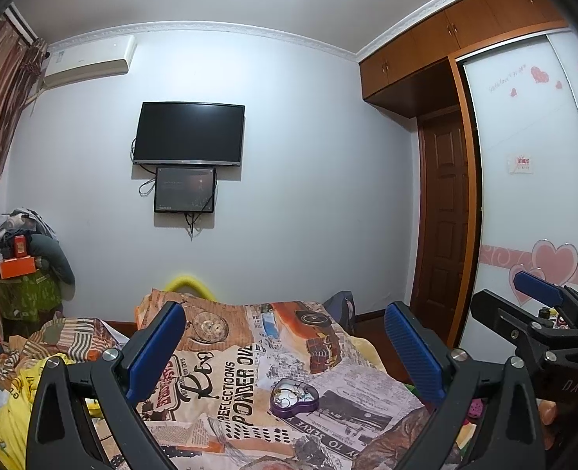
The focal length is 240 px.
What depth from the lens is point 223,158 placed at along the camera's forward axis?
1.449 meters

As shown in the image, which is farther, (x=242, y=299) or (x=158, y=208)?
(x=242, y=299)

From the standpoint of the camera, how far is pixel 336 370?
54.8cm

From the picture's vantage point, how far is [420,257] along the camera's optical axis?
2.091 metres

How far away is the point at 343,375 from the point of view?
512mm

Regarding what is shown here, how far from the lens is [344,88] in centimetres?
179.6

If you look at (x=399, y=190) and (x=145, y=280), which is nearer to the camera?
(x=145, y=280)

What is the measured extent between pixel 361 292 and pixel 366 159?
3.812 ft

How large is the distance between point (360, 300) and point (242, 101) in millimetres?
1893

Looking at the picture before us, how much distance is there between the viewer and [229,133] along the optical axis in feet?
4.739

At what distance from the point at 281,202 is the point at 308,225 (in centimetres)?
26.5

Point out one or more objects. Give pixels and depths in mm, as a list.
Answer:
- purple heart-shaped jewelry box (295, 396): 423 mm
- wooden door (443, 226): 1832 mm
- printed bedspread (226, 374): 489 mm
- TV (189, 139): 1352 mm

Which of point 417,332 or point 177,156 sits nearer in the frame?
point 417,332

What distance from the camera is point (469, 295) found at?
1.033 m

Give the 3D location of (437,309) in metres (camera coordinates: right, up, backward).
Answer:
(1.363, -0.681, -1.831)

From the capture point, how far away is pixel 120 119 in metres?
1.217

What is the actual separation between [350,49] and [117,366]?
249.6 centimetres

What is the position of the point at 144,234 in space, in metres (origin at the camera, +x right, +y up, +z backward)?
(-0.940, 0.007, -1.375)
